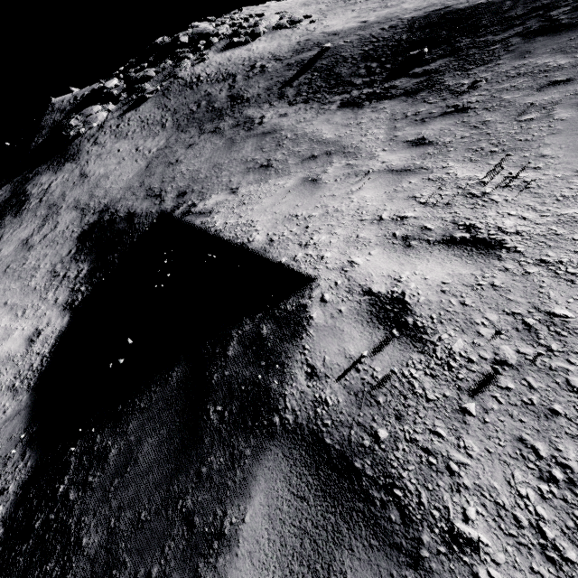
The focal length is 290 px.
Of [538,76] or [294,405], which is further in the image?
[538,76]

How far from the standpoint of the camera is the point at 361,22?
13.9m

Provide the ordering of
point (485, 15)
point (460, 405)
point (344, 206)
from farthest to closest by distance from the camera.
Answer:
point (485, 15), point (344, 206), point (460, 405)

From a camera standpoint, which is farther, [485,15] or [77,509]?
[485,15]

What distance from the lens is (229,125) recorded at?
1117 cm

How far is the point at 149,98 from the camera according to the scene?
17.4m

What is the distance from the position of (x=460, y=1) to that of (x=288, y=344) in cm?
1402

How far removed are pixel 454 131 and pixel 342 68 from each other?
8.18m

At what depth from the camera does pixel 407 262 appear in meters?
2.58

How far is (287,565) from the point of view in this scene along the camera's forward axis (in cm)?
147

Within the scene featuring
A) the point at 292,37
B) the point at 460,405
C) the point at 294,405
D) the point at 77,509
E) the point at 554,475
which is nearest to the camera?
the point at 554,475

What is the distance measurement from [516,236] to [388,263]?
105cm

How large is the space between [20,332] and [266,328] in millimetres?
7656

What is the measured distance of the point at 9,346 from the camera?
265 inches

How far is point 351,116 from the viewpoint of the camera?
23.8ft

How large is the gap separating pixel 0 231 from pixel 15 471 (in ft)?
41.2

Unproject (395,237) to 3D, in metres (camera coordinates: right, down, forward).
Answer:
(1.08, -0.52, 2.95)

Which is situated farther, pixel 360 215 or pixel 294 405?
pixel 360 215

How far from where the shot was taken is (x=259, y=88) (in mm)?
12680

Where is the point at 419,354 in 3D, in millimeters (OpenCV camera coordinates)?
(875, 439, 1938)

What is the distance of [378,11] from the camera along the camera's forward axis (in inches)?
604

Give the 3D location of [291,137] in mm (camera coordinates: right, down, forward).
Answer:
(60, -4038, 7715)

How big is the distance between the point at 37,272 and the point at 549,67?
42.7ft
